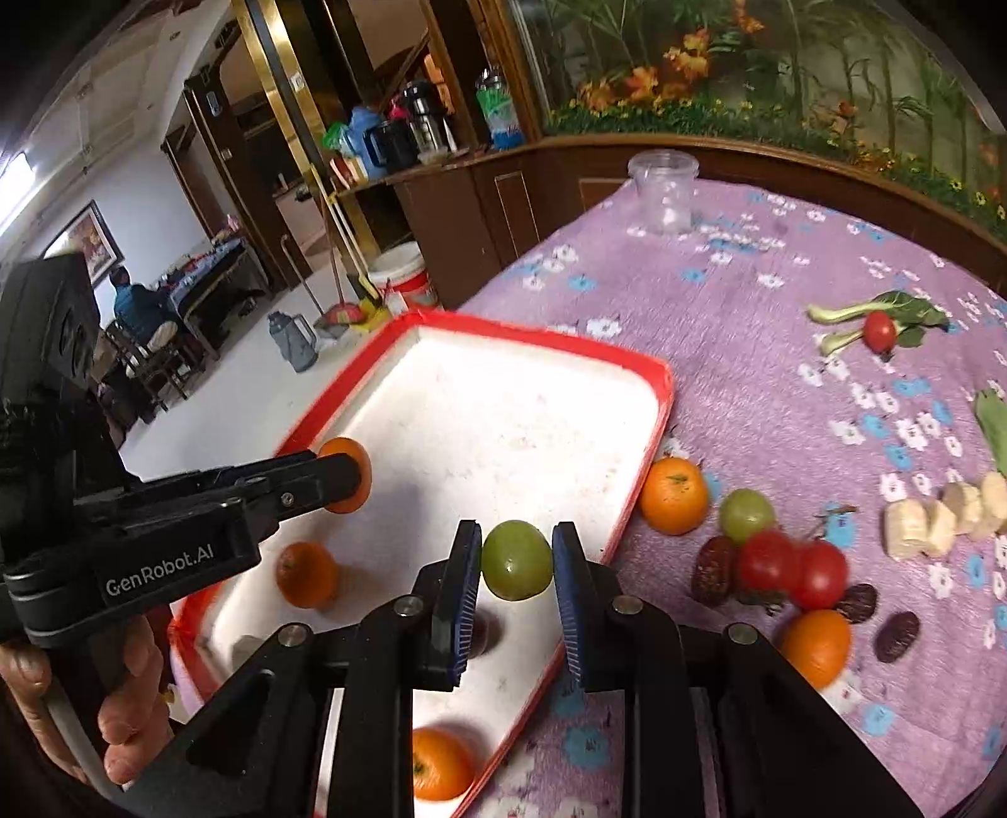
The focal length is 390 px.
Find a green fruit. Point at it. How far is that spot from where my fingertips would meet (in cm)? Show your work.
Where the fingertips would meet: pixel (517, 540), depth ≈ 12.9 cm
Green fruit: pixel (515, 559), depth ≈ 11.3 cm
Ahead = object depth - fingertip depth = 11.3 - 12.9 = -1.6 cm
Right of the fingertips ≈ -0.1 cm
Down from the fingertips ≈ 0.1 cm
Total distance = sqrt(ahead^2 + right^2 + down^2) = sqrt((-1.6)^2 + (-0.1)^2 + 0.1^2) = 1.6 cm
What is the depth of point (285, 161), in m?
3.398
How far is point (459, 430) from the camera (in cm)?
23.5
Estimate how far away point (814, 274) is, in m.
0.271
